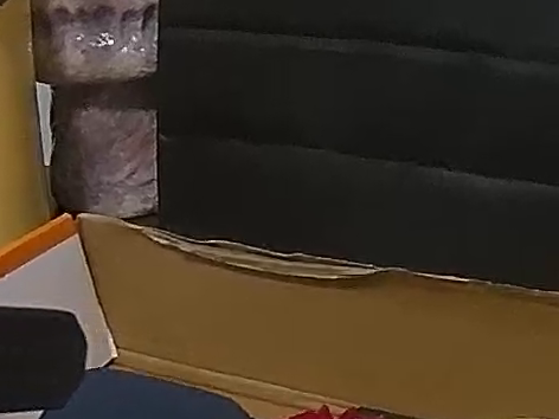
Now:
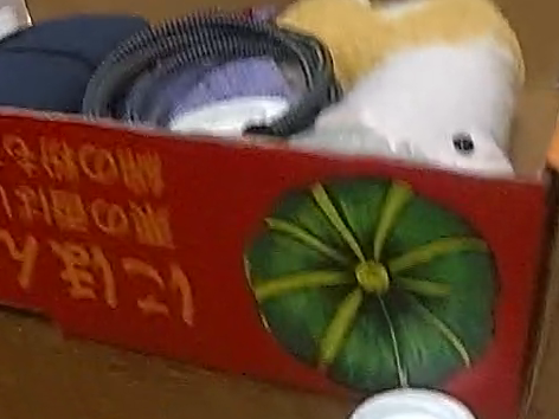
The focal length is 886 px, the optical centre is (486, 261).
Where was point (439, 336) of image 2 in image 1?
out of view
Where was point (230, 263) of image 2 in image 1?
out of view
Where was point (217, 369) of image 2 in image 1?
out of view
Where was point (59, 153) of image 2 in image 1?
out of view
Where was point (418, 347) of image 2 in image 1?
out of view
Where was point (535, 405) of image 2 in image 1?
out of view
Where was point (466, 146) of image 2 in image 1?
out of view
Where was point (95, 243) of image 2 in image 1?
out of view
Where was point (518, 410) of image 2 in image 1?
out of view
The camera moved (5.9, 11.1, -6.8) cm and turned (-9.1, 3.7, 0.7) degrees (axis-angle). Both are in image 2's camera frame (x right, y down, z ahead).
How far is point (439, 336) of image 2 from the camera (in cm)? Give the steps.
In image 1: out of view, so can't triangulate
Estimated depth ~ 19.9 cm
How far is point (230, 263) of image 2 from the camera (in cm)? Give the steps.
In image 1: out of view, so can't triangulate
Estimated depth ~ 19.9 cm
